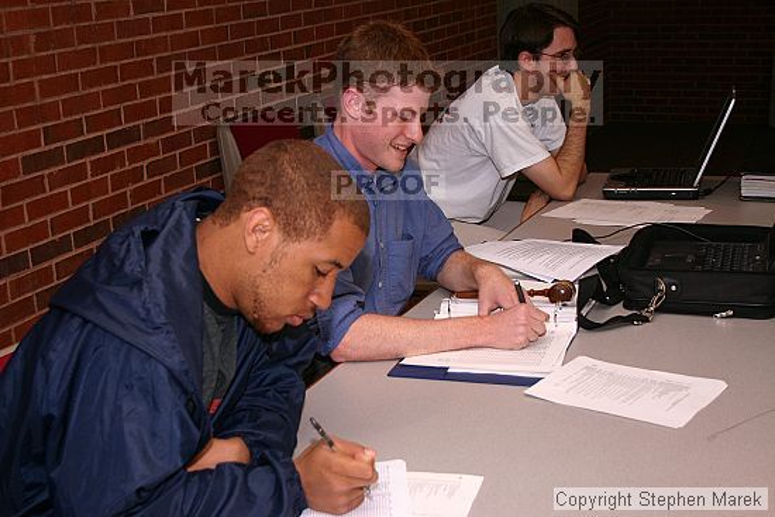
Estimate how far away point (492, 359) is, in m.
2.172
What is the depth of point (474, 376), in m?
2.092
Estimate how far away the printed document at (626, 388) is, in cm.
197.9
